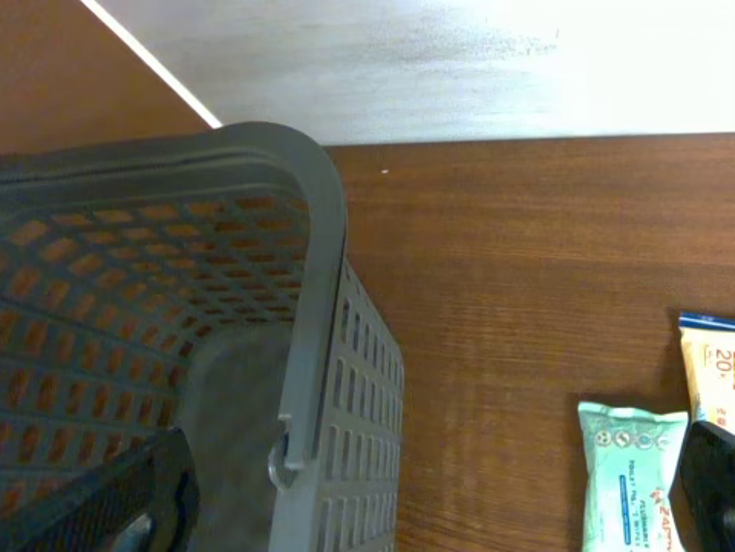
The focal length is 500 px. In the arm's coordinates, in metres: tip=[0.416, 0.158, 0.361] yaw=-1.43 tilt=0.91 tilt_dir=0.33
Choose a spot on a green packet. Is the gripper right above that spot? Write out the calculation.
Green packet: pixel (631, 437)
Spot straight below the gripper: (541, 494)
Error right in the picture ≈ 0.076 m
Error up in the picture ≈ 0.041 m
Picture right, in the arm's axes = (cos(yaw), sin(yaw)) = (cos(-1.43), sin(-1.43)) = (0.140, -0.990)
Picture up, in the arm's axes = (-sin(yaw), cos(yaw)) = (0.990, 0.140)
Move = error right × picture right + error up × picture up = 0.076 × (0.140, -0.990) + 0.041 × (0.990, 0.140) = (0.051, -0.070) m
Goal = tip + move = (0.416, 0.158) + (0.051, -0.070) = (0.467, 0.088) m
Distance to move = √(0.051² + (-0.070)²) = 0.087 m
Lined up (within 0.02 m)? 0.087 ≥ 0.02, so no
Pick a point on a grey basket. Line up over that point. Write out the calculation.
Grey basket: pixel (161, 307)
Spot straight below the gripper: (541, 494)
Error right in the picture ≈ -0.326 m
Error up in the picture ≈ 0.152 m
Picture right, in the arm's axes = (cos(yaw), sin(yaw)) = (cos(-1.43), sin(-1.43)) = (0.140, -0.990)
Picture up, in the arm's axes = (-sin(yaw), cos(yaw)) = (0.990, 0.140)
Move = error right × picture right + error up × picture up = -0.326 × (0.140, -0.990) + 0.152 × (0.990, 0.140) = (0.105, 0.344) m
Goal = tip + move = (0.416, 0.158) + (0.105, 0.344) = (0.521, 0.502) m
Distance to move = √(0.105² + 0.344²) = 0.360 m
Lined up already (within 0.02 m)? 0.360 ≥ 0.02, so no
